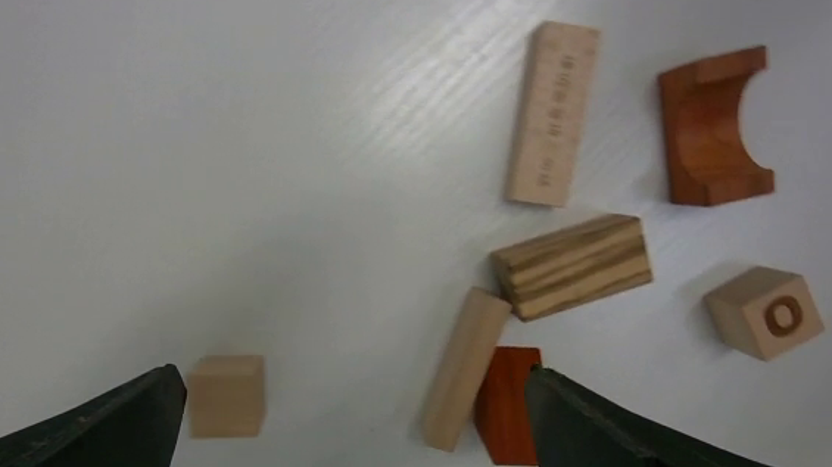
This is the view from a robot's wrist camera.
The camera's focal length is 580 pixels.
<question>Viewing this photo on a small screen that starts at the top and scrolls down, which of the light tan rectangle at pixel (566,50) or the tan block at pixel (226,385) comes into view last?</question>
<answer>The tan block.</answer>
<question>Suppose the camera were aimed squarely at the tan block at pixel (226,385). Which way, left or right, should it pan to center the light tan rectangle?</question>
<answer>Right.</answer>
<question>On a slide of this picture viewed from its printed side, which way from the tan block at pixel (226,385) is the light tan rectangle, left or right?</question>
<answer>Right.</answer>
